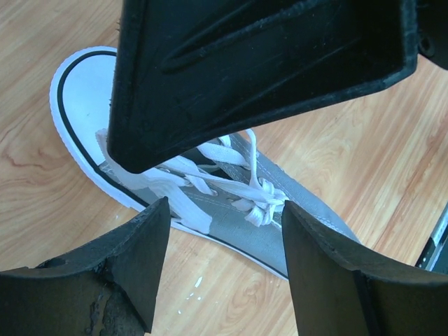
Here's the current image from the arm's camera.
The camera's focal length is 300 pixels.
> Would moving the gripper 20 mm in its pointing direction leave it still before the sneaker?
yes
